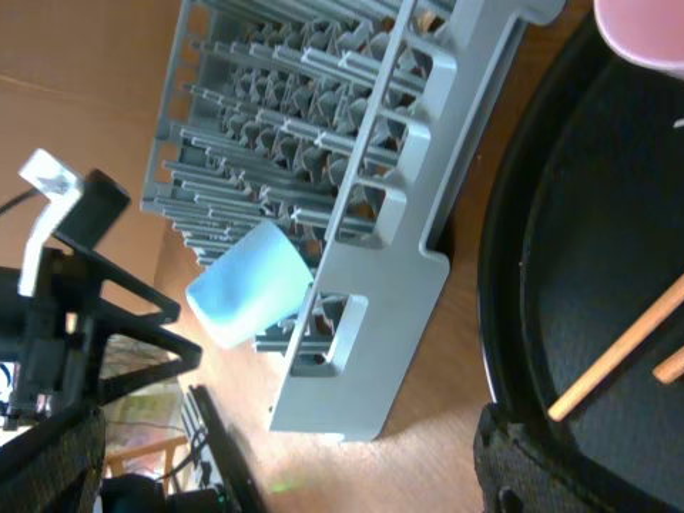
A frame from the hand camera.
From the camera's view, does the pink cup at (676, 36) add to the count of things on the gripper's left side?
no
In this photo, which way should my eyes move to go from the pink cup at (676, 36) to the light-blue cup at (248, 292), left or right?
left
